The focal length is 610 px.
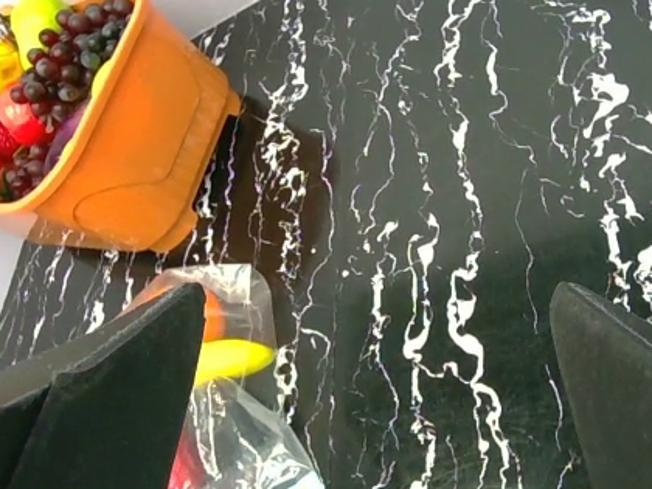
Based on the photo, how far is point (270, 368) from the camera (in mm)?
543

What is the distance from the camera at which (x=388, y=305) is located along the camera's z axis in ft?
1.615

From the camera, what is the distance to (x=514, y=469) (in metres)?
0.382

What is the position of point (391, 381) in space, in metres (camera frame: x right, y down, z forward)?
(0.051, 0.103, 0.463)

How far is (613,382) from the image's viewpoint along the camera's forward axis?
0.359 ft

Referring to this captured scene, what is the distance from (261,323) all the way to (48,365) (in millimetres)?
463

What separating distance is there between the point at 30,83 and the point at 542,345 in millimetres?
578

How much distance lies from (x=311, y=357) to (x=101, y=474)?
1.388 ft

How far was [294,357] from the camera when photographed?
20.97 inches

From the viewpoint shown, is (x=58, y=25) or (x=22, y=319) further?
(x=22, y=319)

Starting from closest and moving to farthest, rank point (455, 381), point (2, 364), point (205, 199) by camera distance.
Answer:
point (455, 381), point (205, 199), point (2, 364)

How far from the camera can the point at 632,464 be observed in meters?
0.102

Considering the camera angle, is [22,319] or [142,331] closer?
[142,331]

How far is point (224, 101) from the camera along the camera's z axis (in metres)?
0.713

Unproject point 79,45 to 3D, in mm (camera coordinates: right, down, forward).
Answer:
(-263, -214, 668)

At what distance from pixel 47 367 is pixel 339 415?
0.402 metres

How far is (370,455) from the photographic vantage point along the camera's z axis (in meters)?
0.450

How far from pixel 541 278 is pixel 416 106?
21.9cm

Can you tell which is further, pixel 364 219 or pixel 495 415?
pixel 364 219

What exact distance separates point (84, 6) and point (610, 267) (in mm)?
647

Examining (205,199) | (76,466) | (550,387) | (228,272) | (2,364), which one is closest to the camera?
(76,466)

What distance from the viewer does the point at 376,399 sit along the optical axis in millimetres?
465

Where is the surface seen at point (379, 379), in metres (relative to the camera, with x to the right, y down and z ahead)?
(0.042, 0.104, 0.470)
